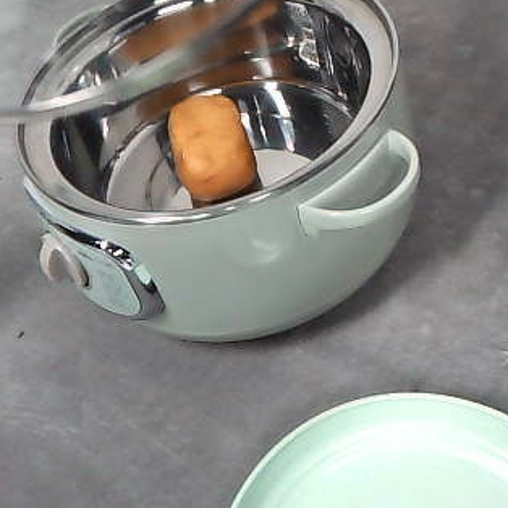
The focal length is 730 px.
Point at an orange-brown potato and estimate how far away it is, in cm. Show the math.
Position in the image: (214, 154)
Edge pixels: (175, 159), (246, 134)
Apparent size = sqrt((246 - 175)**2 + (159 - 134)**2) = 75 px
Real size ~ 4.8 cm
Depth = focal length * real size / apparent size = 730 * 4.8 / 75 = 46.7 cm
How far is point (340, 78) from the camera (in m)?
0.492
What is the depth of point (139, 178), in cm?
52.4
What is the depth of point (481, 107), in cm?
56.7
